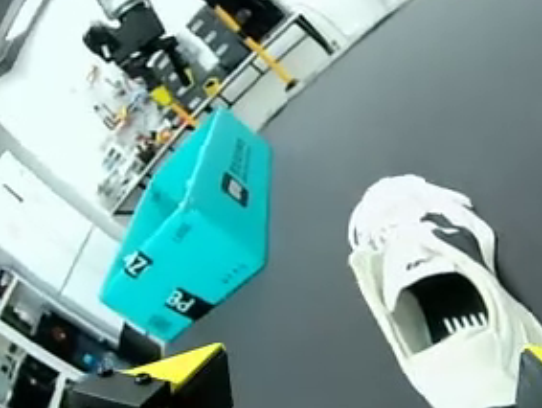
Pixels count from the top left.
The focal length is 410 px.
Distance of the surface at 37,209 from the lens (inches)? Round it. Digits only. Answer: 119
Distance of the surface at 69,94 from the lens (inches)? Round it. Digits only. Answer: 137
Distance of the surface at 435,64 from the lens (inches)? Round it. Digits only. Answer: 23
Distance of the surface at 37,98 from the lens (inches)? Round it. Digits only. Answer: 138
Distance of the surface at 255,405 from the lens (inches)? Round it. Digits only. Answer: 17
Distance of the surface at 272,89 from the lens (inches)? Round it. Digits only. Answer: 134
